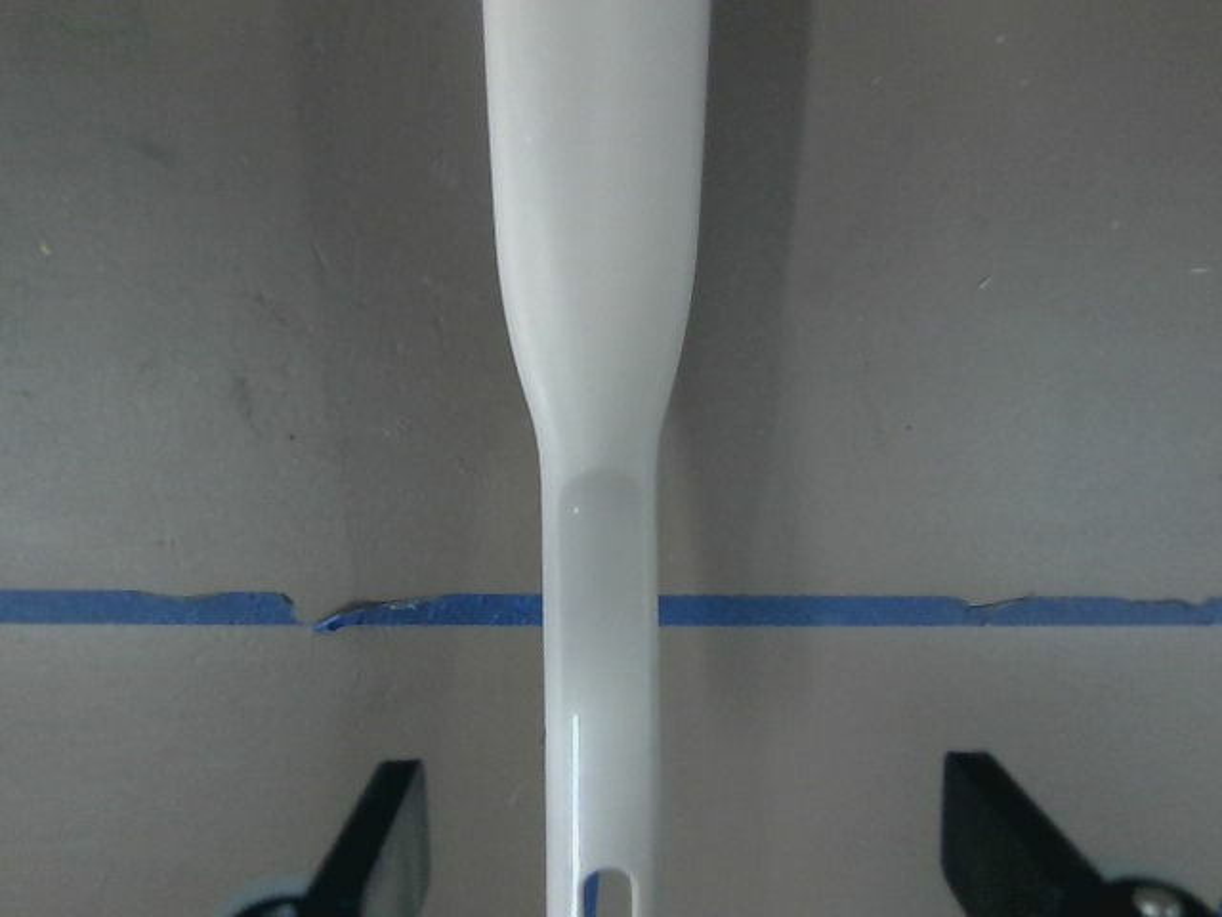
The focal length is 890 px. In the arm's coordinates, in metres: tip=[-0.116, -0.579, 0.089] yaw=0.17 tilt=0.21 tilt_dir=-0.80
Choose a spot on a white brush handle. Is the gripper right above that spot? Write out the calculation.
White brush handle: pixel (596, 81)
Going straight down, the gripper lands at: (663, 721)
Error right in the picture ~ -0.010 m
Error up in the picture ~ 0.121 m
Picture right, in the arm's axes = (cos(yaw), sin(yaw)) = (cos(0.17), sin(0.17)) = (0.986, 0.169)
Picture up, in the arm's axes = (-sin(yaw), cos(yaw)) = (-0.169, 0.986)
Move = error right * picture right + error up * picture up = -0.010 * (0.986, 0.169) + 0.121 * (-0.169, 0.986) = (-0.030, 0.118) m
Target = tip + move = (-0.116, -0.579) + (-0.030, 0.118) = (-0.146, -0.461) m
Length of the move = sqrt((-0.030)**2 + 0.118**2) = 0.122 m
Lined up (within 0.02 m)? 0.122 >= 0.02, so no
